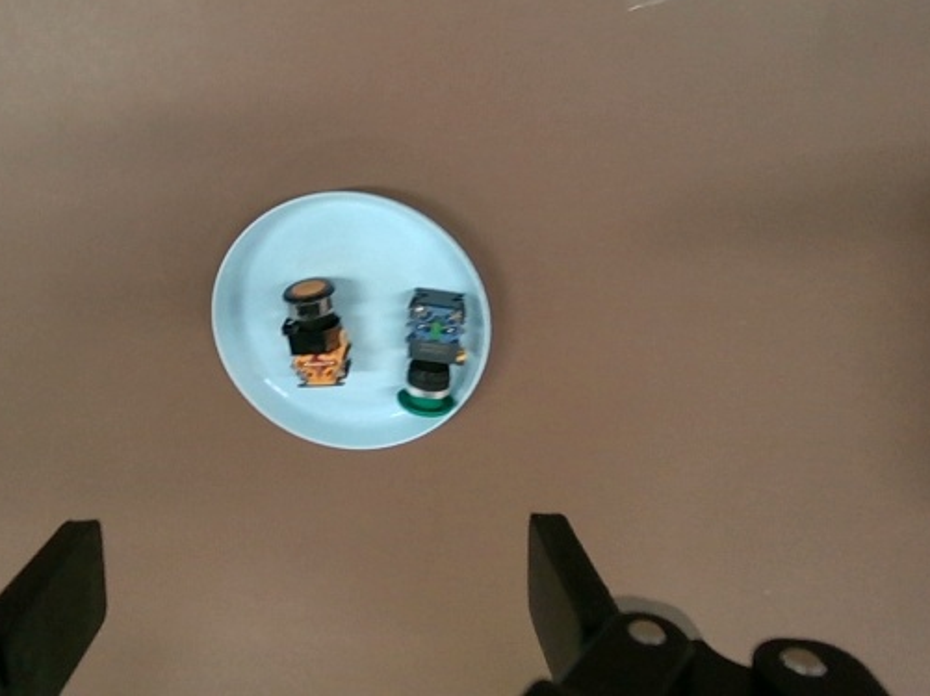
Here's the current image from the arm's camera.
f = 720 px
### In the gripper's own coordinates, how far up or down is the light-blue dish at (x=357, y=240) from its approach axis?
Up: 4.7cm

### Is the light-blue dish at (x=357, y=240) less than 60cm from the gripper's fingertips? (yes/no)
Yes

